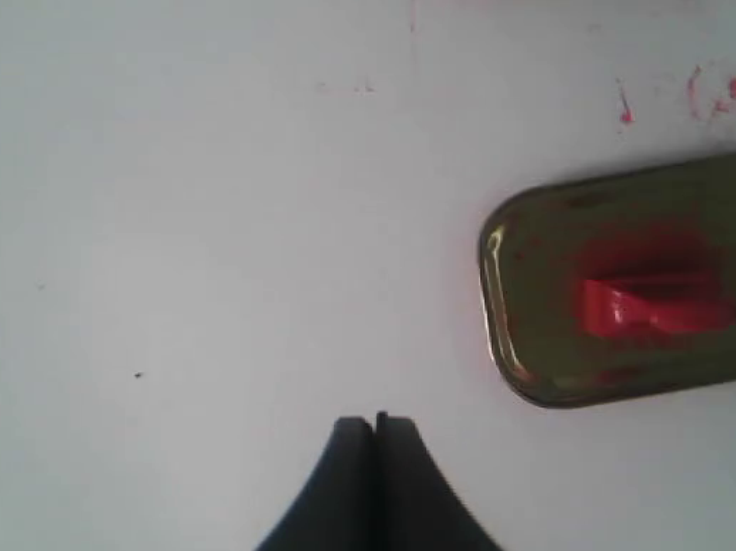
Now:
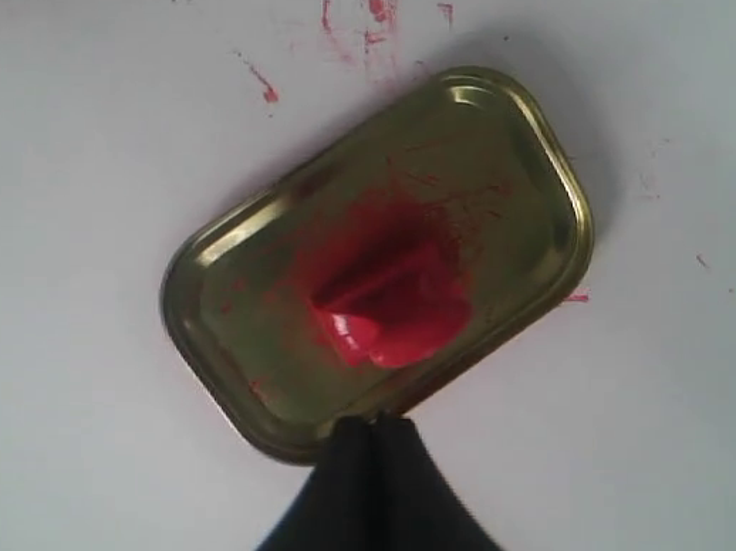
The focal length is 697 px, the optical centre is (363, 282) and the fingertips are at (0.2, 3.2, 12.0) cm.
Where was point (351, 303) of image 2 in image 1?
[628, 286]
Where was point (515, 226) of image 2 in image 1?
out of view
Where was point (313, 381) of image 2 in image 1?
[559, 342]
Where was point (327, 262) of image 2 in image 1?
[613, 255]
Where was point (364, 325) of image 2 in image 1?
[636, 305]
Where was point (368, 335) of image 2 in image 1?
[636, 314]
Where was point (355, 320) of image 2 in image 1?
[630, 299]
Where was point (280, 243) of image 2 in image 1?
[582, 225]
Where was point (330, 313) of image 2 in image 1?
[609, 287]
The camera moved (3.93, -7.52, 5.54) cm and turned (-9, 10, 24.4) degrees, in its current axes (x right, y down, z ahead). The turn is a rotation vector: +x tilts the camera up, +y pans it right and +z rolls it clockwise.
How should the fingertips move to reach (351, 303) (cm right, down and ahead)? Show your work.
Same point in image 1: (628, 286)
Lens distortion: small
Without the rotation = (628, 286) rotated by (9, -10, -24.4) degrees = (460, 98)
Parallax in y = 98 - 303 = -205 px
Pixels from centre = 98 - 282 = -184 px
Depth = (focal length * move down - pixels from centre * move ahead) / parallax = (697 * (-7.52) - (-184) * 5.54) / (-205) = (-5241.44 - (-1019.36)) / (-205) = -4222.08 / (-205) = 20.6 cm
Right of the camera = (x - centre x) * depth / focal length = (351 - 363) * 20.6 / 697 = -0.4 cm
Down from the camera = (y - centre y) * depth / focal length = (303 - 282) * 20.6 / 697 = 0.6 cm
From the fingertips = (right, down, depth) - fingertips = (-0.4, 0.6, 20.6) - (0.2, 3.2, 12.0) = (-0.6, -2.6, 8.6) cm
Would closing now pinch that exact spot? no
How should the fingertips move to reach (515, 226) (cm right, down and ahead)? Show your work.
Same point in image 1: out of view, so can't triangulate
Estimated depth: about 23.3 cm
Right of the camera = (x - centre x) * depth / focal length = (515 - 363) * 23.3 / 697 = 5.1 cm
Down from the camera = (y - centre y) * depth / focal length = (226 - 282) * 23.3 / 697 = -1.9 cm
From the fingertips = (right, down, depth) - fingertips = (5.1, -1.9, 23.3) - (0.2, 3.2, 12.0) = (4.9, -5.1, 11.3) cm
Would closing now pinch that exact spot? no
